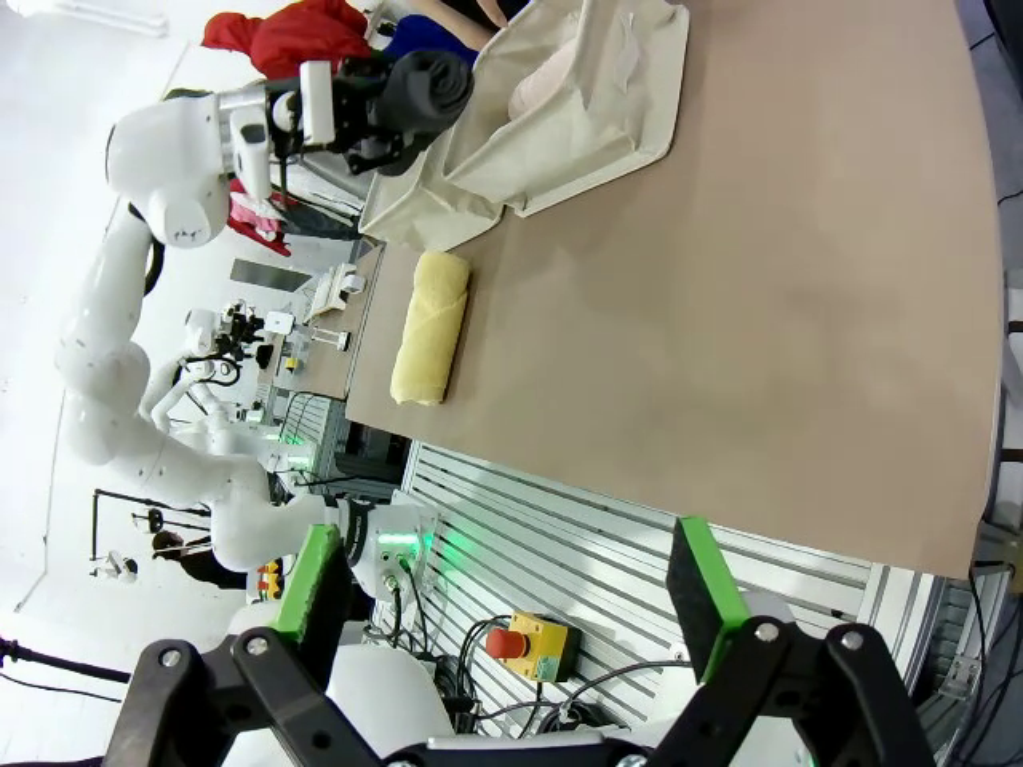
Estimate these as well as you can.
Planning a pinch grasp on the yellow towel @ (421, 374): how wide is it?
Options: 34 cm | 16 cm | 71 cm | 8 cm
Answer:
8 cm
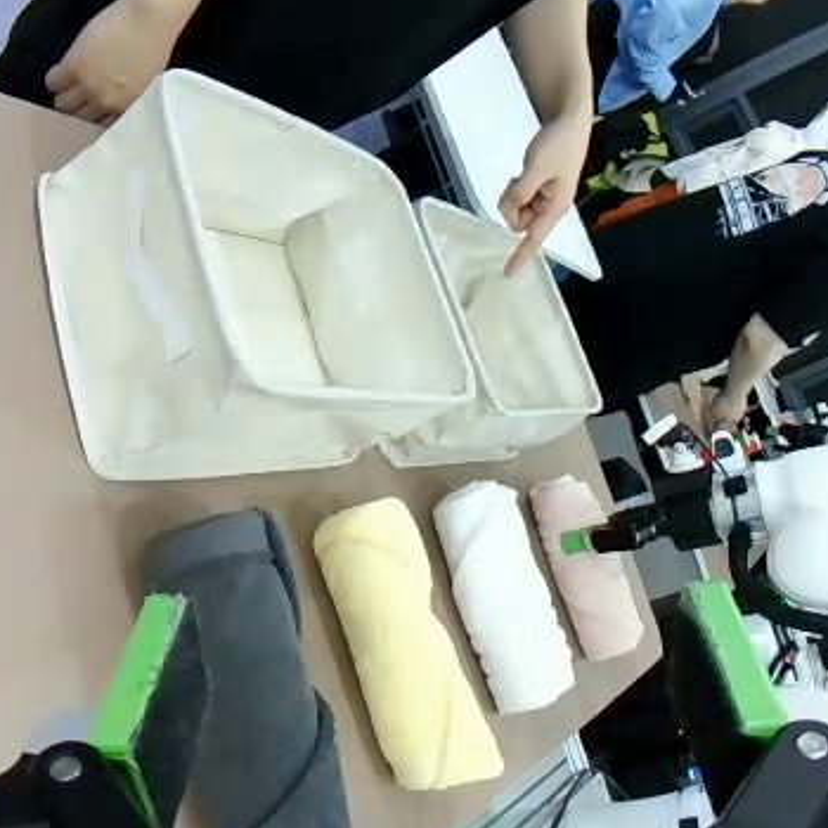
Planning a pinch grasp on the white towel @ (505, 602): how wide is it?
Options: 8 cm | 21 cm | 35 cm | 13 cm
Answer:
8 cm
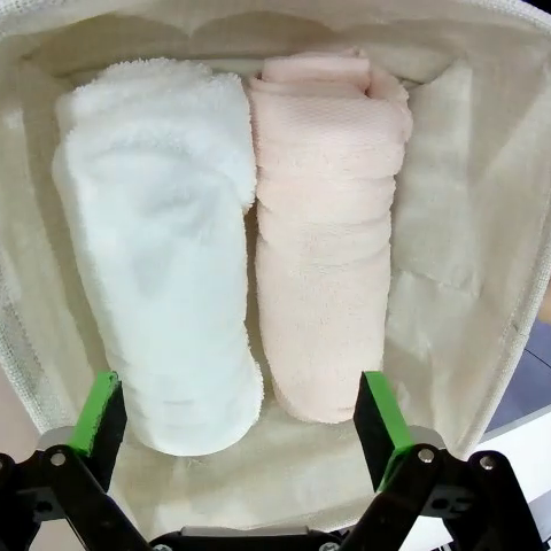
Planning a pinch grasp on the pale pink towel @ (332, 123): how wide is it?
Options: 6 cm | 12 cm | 23 cm
Answer:
6 cm
